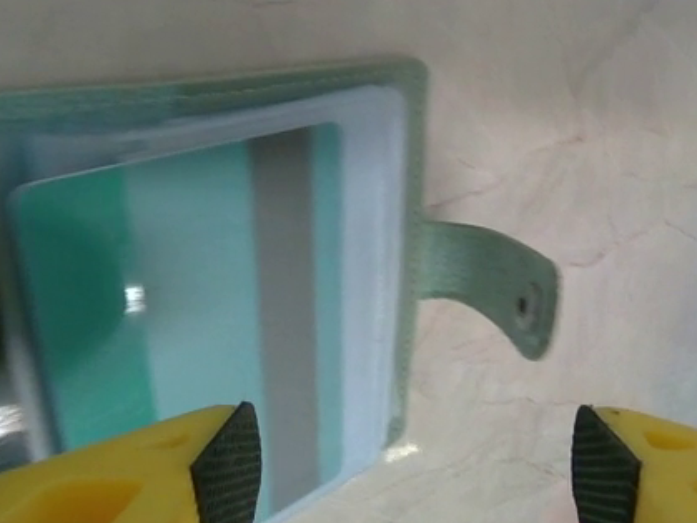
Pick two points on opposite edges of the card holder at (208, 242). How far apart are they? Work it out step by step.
Physical size ≈ 10.4 cm
Edge pixels: (1, 322), (556, 273)
Size in pixels = √((556 - 1)² + (322 - 273)²) = 557 px
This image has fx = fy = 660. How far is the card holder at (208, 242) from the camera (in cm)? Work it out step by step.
Distance from the camera = focal length · physical size / size in pixels = 660 · 10.4 / 557 = 12.3 cm
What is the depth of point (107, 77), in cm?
10.4
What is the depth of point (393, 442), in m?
0.18
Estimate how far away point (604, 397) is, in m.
0.28
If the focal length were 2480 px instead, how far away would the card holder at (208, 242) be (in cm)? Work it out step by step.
Distance from the camera = focal length · physical size / size in pixels = 2480 · 10.4 / 557 = 46.3 cm
